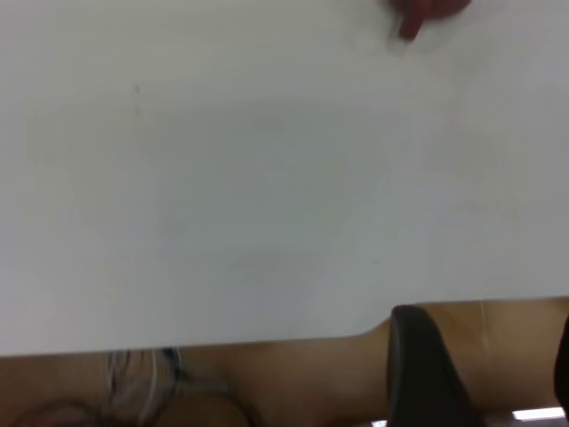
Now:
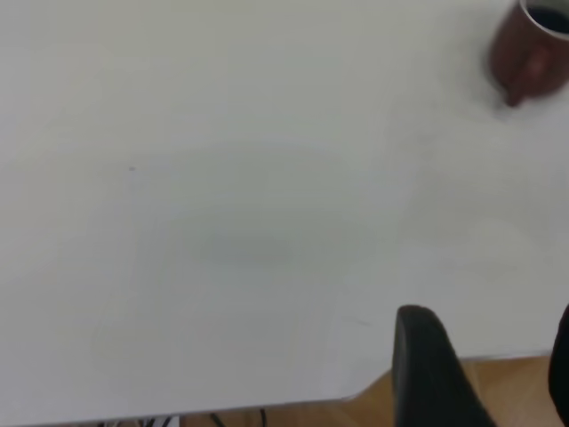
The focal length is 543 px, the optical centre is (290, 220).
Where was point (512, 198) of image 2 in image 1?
[545, 131]
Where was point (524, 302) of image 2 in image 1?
[545, 244]
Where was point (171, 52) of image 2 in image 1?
out of view
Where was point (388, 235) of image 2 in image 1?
[408, 170]
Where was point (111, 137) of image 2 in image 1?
[110, 52]
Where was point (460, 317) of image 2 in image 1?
[478, 259]
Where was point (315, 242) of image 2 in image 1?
[330, 177]
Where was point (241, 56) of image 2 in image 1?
out of view
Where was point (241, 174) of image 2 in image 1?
[252, 99]
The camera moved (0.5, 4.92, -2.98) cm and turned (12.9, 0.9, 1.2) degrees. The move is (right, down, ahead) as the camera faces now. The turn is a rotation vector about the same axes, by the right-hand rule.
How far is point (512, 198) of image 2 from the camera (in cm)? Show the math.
Same point in image 1: (545, 131)
Lens distortion: small
Corrected for the turn = (545, 131) rotated by (-12.9, -0.9, -1.2) degrees = (531, 249)
Shift in y = 249 − 198 = 51 px
Pixels from centre = 249 − 220 = 29 px
Depth = (focal length × move down − pixels from centre × move ahead) / shift = (543 × 4.92 − 29 × (-2.98)) / 51 = (2671.56 − (-86.42)) / 51 = 2757.98 / 51 = 54.1 cm
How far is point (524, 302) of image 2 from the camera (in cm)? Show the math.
Same point in image 1: (545, 244)
Lens distortion: small
Corrected for the turn = (545, 244) rotated by (-12.9, -0.9, -1.2) degrees = (545, 364)
Shift in y = 364 − 302 = 62 px
Pixels from centre = 364 − 220 = 144 px
Depth = (focal length × move down − pixels from centre × move ahead) / shift = (543 × 4.92 − 144 × (-2.98)) / 62 = (2671.56 − (-429.12)) / 62 = 3100.68 / 62 = 50.0 cm
